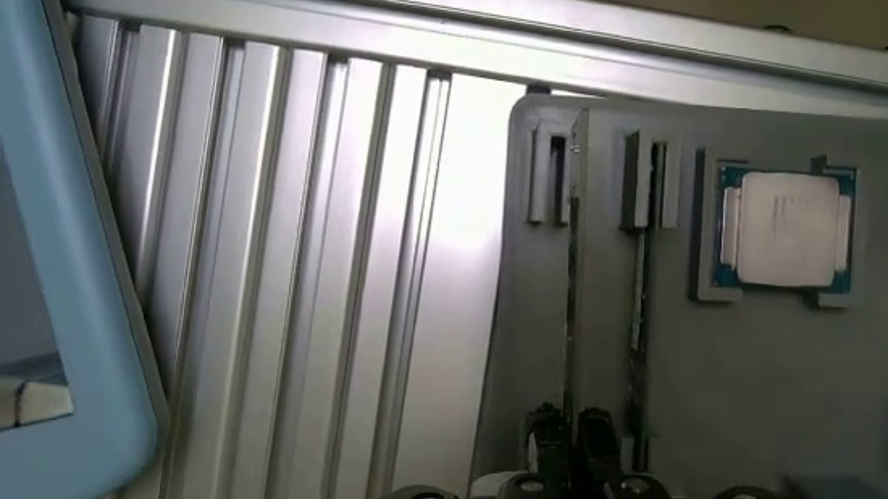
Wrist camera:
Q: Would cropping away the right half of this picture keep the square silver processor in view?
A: No.
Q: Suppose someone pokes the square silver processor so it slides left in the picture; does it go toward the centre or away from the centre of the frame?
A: Toward the centre.
